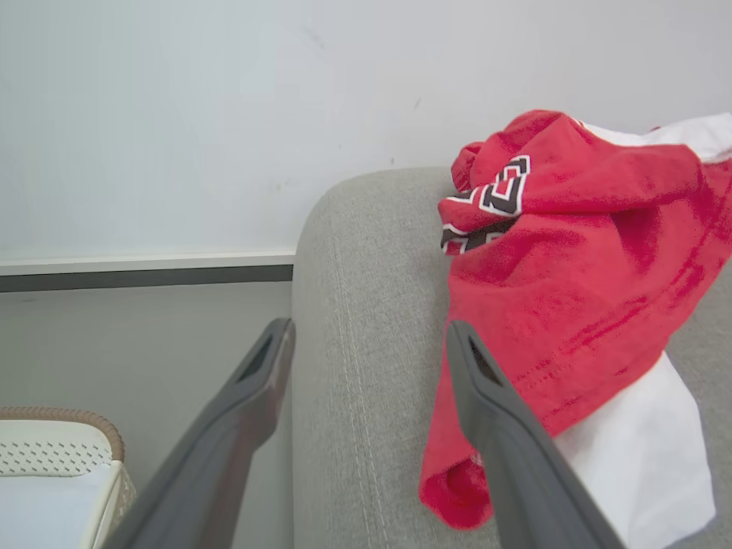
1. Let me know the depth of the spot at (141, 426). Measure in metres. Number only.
0.538
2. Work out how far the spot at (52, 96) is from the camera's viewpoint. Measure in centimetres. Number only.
55.6
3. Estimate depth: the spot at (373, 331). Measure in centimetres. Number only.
25.3
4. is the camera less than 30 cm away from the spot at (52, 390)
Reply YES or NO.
NO
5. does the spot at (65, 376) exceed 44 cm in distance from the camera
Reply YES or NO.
YES
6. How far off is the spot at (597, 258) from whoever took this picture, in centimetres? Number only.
17.2
